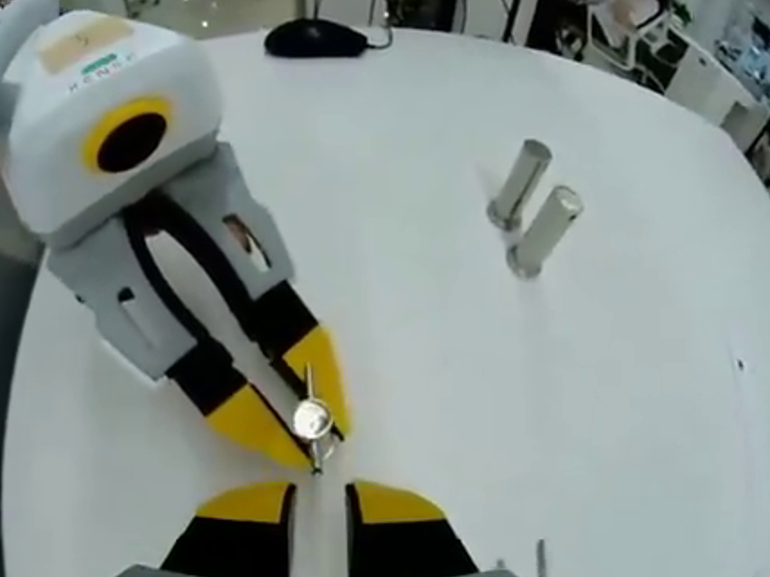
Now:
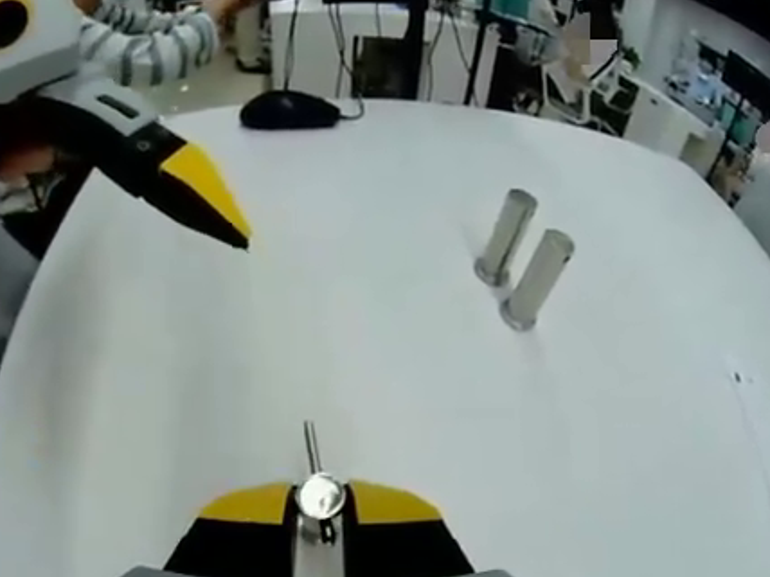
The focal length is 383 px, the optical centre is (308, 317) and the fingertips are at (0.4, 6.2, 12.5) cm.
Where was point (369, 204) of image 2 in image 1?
[389, 138]
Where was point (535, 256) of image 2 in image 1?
[542, 210]
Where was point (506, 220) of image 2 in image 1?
[519, 169]
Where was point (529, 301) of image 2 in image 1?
[535, 252]
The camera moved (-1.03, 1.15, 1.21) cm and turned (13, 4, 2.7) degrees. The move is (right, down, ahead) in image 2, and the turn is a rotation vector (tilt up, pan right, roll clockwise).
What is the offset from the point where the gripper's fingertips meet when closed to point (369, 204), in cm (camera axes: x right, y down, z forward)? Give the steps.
Match in image 1: (389, 138)
Lens distortion: too large to triangulate
Depth ~ 28.7 cm
Right of the camera ~ 4.8 cm
Down from the camera ~ -8.9 cm
From the fingertips = (right, down, depth) - fingertips = (4.8, -8.9, 28.7) - (0.4, 6.2, 12.5) = (4.4, -15.1, 16.2) cm
If I closed now, would that point be between the fingertips? no
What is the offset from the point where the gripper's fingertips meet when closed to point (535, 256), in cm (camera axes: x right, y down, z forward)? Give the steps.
Match in image 1: (542, 210)
Lens distortion: too large to triangulate
Depth ~ 18.2 cm
Right of the camera ~ 12.5 cm
Down from the camera ~ -3.3 cm
From the fingertips = (right, down, depth) - fingertips = (12.5, -3.3, 18.2) - (0.4, 6.2, 12.5) = (12.1, -9.5, 5.7) cm
If I closed now, would that point be between the fingertips? no
